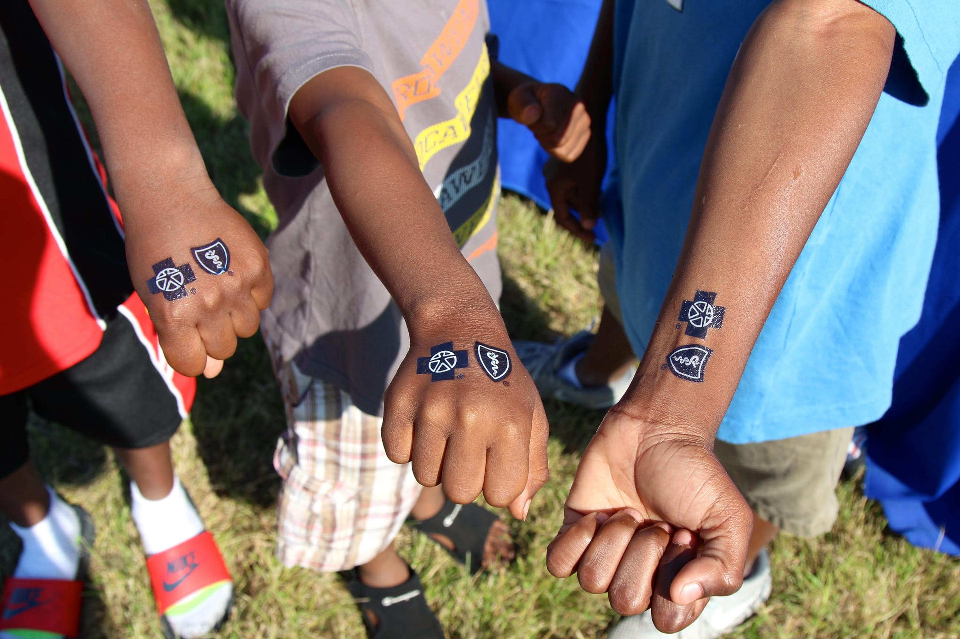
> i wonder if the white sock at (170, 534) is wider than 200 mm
no
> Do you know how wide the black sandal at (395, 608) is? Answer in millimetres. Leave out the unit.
88
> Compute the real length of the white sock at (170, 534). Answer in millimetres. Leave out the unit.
200
